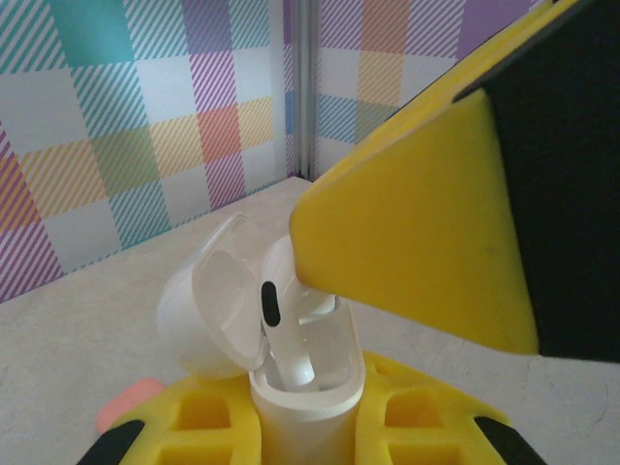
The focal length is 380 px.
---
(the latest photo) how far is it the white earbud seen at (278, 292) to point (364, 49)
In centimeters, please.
71.7

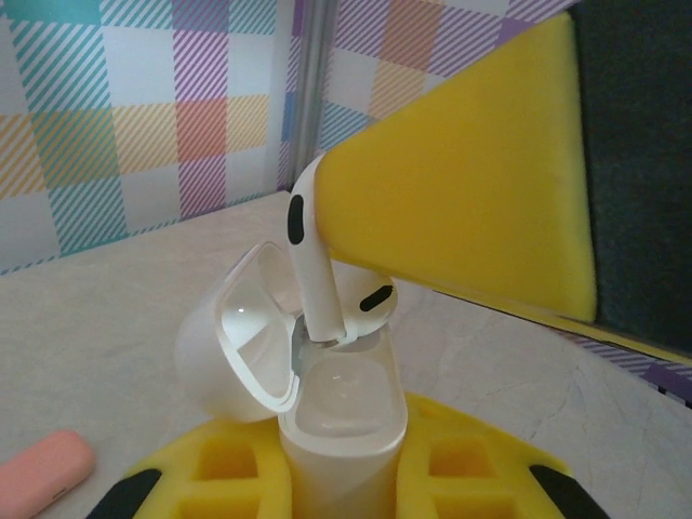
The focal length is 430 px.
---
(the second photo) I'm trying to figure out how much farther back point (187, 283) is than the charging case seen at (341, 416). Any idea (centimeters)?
45.0

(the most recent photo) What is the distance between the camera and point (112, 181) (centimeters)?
55.3

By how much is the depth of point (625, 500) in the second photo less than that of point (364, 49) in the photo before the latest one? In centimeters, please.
31.7

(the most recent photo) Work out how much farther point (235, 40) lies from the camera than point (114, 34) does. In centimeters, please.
12.7

